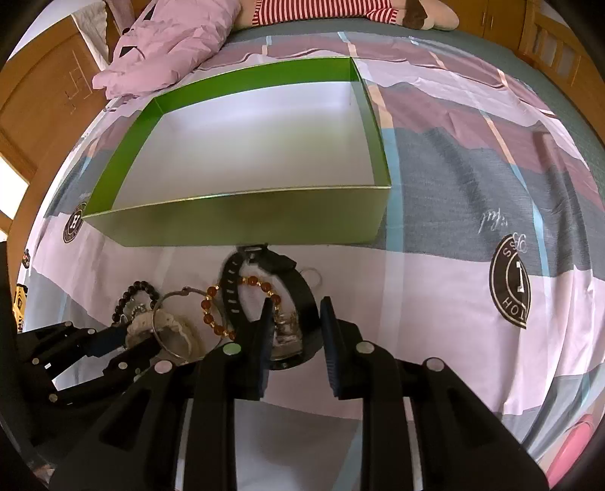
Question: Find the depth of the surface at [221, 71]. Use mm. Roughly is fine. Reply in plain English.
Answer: 384 mm or so.

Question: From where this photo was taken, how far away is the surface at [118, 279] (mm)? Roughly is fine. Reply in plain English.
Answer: The surface at [118, 279] sits about 201 mm away.

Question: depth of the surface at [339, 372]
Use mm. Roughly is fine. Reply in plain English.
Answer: Close to 71 mm.

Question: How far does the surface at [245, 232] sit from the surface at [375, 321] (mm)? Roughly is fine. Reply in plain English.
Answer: That's roughly 117 mm.

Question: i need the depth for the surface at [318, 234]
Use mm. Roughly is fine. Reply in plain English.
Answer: It's roughly 171 mm from the lens.

